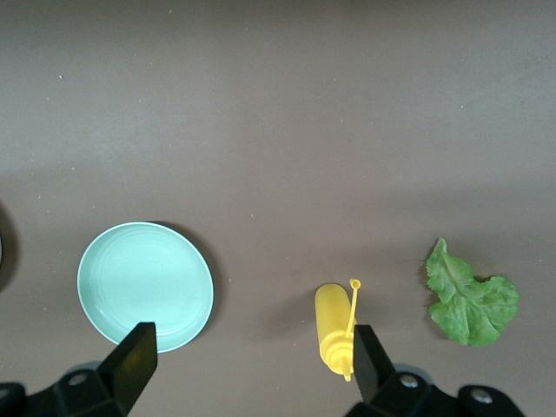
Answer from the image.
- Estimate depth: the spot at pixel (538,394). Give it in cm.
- About 50.3 cm.
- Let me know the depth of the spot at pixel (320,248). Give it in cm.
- About 47.9 cm.
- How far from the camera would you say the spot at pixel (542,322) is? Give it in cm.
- About 48.3 cm.
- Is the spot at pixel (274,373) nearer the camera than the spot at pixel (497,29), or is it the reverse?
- The spot at pixel (497,29).
